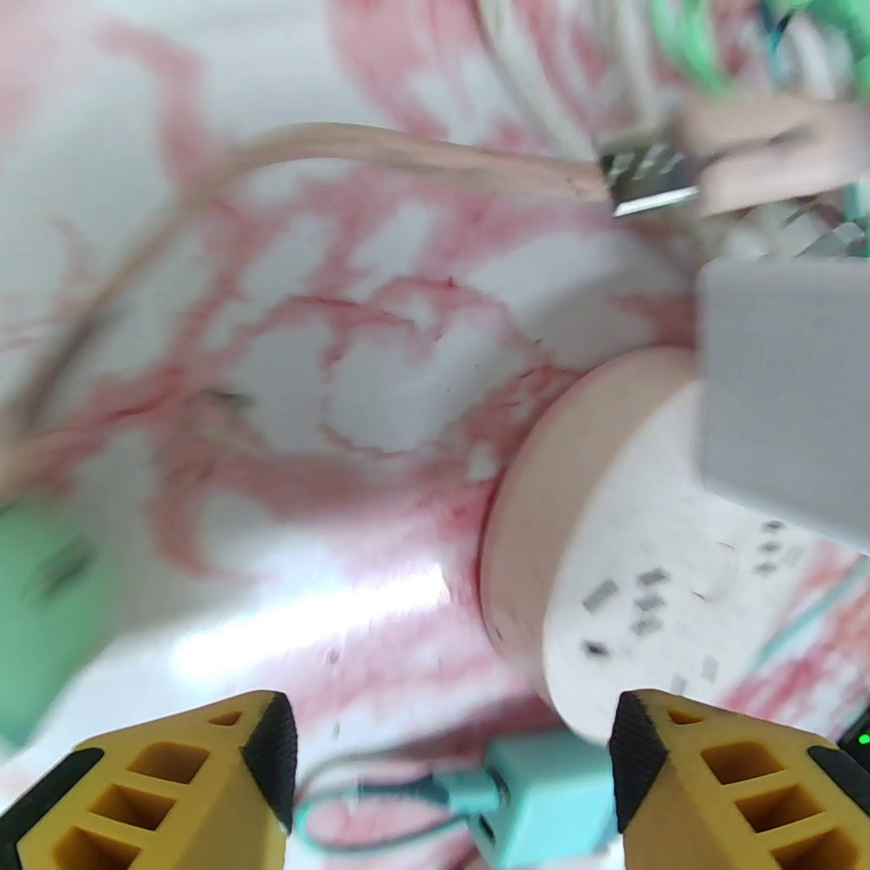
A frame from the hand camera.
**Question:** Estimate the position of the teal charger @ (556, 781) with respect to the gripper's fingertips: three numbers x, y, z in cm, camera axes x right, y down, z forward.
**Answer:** (3.3, 4.4, 3.5)

